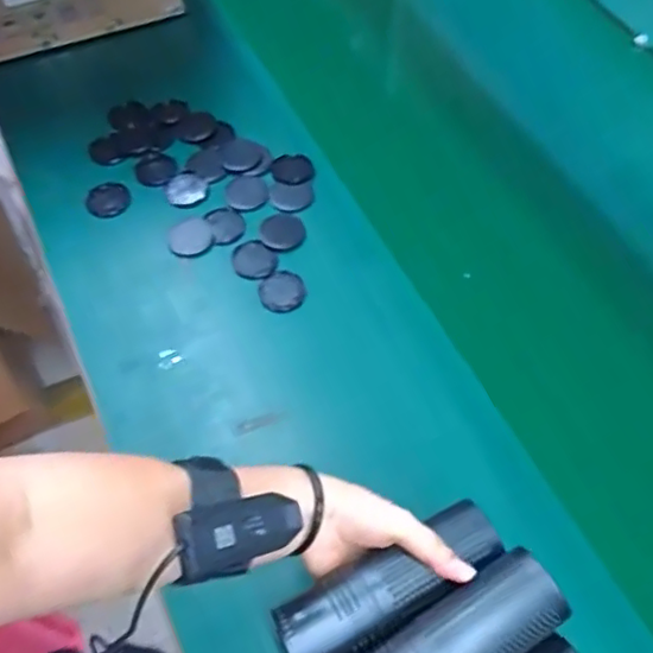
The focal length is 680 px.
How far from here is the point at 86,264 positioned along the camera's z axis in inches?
29.55

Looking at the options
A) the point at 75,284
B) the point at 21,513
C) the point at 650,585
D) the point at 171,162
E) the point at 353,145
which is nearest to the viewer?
the point at 21,513

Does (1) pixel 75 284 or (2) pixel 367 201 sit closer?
(1) pixel 75 284

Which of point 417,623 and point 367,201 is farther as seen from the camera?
point 367,201

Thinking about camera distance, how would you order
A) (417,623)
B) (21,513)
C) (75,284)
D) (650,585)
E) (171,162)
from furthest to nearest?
1. (650,585)
2. (171,162)
3. (75,284)
4. (417,623)
5. (21,513)

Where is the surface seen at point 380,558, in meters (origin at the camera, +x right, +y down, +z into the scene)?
(0.038, 0.161, 0.476)

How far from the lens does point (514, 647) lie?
43.5cm

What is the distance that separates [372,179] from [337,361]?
5.269ft

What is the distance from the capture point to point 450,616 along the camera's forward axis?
43.9 centimetres

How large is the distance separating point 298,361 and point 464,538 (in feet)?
0.853

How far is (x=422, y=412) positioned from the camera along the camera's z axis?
0.661 m

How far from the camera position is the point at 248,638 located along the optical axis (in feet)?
1.784

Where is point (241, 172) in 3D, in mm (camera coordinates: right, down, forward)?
(-102, -184, 821)

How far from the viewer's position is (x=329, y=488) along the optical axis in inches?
18.88

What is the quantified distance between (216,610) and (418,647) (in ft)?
0.644

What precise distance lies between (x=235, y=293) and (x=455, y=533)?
359 millimetres

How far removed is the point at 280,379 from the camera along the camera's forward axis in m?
0.672

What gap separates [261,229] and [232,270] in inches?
2.47

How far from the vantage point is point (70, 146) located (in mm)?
860

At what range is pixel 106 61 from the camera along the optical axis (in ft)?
3.172

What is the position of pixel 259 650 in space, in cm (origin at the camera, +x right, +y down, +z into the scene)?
(-5.3, 25.6, 54.1)

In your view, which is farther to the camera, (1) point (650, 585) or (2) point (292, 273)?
(1) point (650, 585)

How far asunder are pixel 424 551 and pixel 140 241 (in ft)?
1.558
